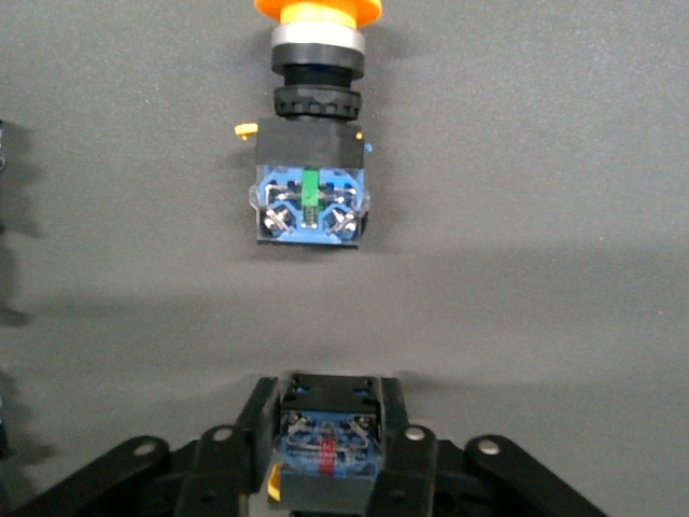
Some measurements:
[INFO] the point at (278, 161) to the held yellow button @ (323, 447) straight line: 9.5 centimeters.
[INFO] the point at (25, 299) z-depth: 16.2 centimeters.
[INFO] sensor-to-point at (547, 115) distance: 14.8 centimeters.
[INFO] the held yellow button @ (323, 447) z-depth: 14.1 centimeters.
